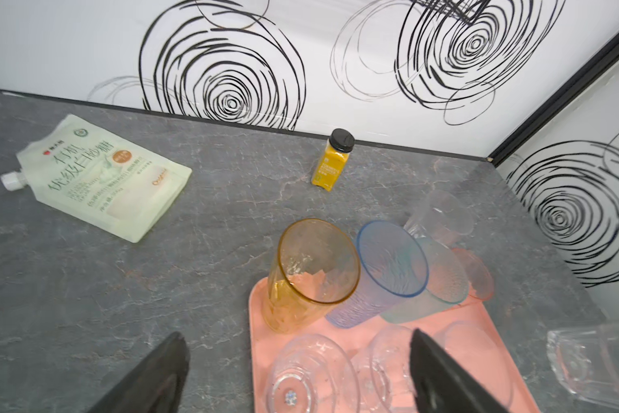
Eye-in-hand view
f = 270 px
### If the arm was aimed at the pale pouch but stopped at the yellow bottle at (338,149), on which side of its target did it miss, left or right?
Right

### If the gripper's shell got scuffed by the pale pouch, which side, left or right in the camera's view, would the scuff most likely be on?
Left

